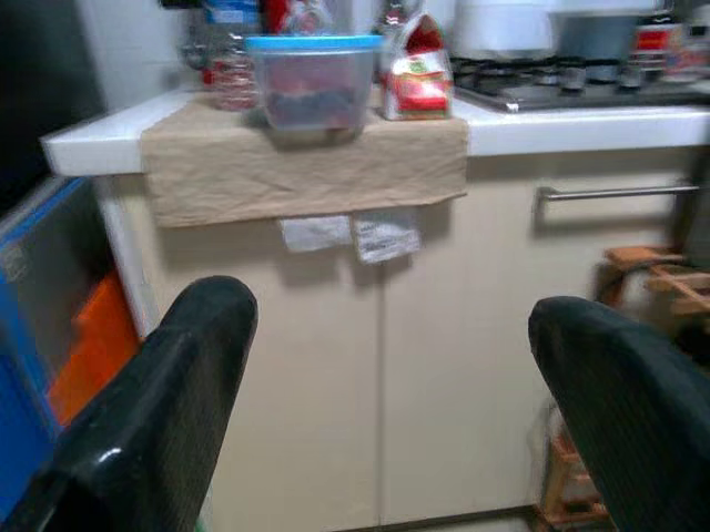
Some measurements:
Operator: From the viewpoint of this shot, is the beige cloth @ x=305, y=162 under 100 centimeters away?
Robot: Yep.
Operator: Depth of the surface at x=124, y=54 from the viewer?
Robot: 85.9 centimeters.
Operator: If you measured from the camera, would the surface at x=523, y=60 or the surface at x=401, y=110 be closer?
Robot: The surface at x=401, y=110.
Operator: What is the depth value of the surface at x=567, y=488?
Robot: 77.7 centimeters.
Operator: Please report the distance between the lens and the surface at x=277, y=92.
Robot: 42.7 centimeters.
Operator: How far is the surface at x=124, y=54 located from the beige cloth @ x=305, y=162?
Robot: 63.2 centimeters.
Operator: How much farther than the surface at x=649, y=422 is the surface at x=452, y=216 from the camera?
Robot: 49.1 centimeters.
